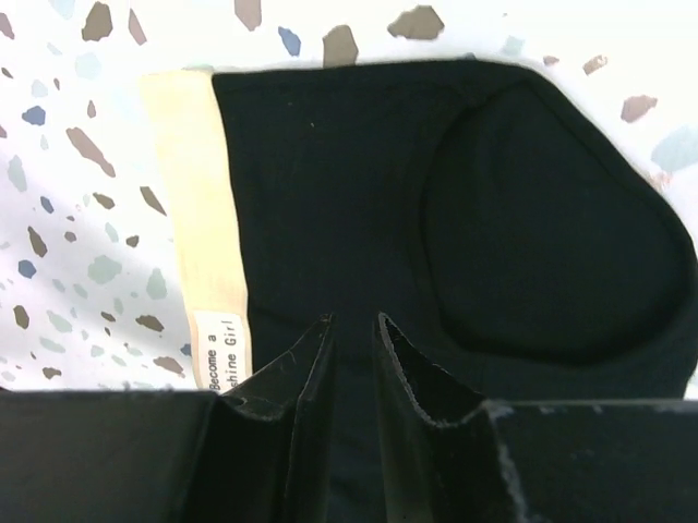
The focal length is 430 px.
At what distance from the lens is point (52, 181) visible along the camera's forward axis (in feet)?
0.754

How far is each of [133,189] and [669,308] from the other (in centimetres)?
24.5

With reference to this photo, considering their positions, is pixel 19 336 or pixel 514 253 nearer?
pixel 514 253

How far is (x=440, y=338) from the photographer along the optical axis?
0.204 metres

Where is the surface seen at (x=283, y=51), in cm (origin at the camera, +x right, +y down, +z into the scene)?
(-3.0, -8.6, 16.9)

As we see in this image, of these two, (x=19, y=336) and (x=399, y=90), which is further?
(x=19, y=336)

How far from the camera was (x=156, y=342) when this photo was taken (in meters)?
0.264

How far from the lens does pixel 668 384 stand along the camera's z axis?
174 mm

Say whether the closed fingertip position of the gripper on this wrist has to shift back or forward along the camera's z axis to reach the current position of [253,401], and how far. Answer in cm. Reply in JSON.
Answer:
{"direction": "back", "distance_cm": 7.6}

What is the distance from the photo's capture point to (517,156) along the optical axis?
0.511 ft

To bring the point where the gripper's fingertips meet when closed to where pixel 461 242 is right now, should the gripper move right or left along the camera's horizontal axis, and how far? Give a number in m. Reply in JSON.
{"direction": "right", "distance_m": 0.045}

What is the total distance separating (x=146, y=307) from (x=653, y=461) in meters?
0.266

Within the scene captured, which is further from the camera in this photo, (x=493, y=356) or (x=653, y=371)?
(x=493, y=356)

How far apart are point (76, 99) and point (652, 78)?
0.242 metres

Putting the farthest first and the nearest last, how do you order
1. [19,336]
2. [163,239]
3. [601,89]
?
[19,336] → [163,239] → [601,89]

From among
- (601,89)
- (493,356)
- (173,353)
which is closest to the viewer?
(601,89)

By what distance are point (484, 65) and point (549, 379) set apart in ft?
0.448

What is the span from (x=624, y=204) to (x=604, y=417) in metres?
0.151

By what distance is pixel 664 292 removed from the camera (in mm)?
158

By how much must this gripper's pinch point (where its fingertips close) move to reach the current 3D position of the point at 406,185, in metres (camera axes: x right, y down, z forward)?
(0.021, -0.052, 0.026)

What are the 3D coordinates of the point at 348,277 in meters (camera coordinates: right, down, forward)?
(-0.004, 0.004, 0.204)

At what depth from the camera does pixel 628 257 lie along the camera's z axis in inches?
6.45

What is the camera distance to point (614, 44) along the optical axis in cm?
14.0

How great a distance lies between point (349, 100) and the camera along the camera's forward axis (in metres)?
0.169

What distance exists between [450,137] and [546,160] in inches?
1.41

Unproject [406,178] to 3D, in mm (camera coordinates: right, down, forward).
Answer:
(20, -37, 174)

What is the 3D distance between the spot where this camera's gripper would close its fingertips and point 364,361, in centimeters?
7.8
